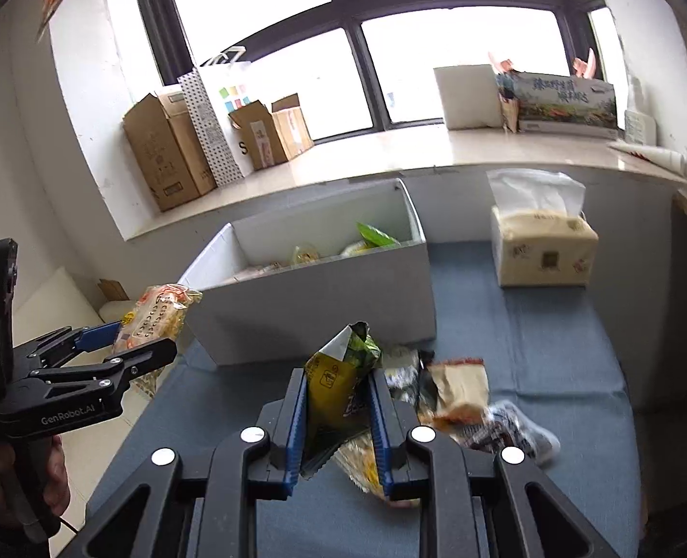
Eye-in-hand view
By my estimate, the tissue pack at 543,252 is thirty centimetres from the camera.
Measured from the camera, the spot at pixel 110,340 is nineteen centimetres away.
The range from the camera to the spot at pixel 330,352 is eleven centimetres.
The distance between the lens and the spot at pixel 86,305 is ninety-two centimetres.
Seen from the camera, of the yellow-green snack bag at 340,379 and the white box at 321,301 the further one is the white box.
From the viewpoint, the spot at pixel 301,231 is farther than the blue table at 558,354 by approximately twenty-three centimetres.
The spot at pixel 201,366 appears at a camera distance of thirty-seven centimetres.
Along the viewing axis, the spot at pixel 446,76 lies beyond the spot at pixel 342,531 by forty-two centimetres.
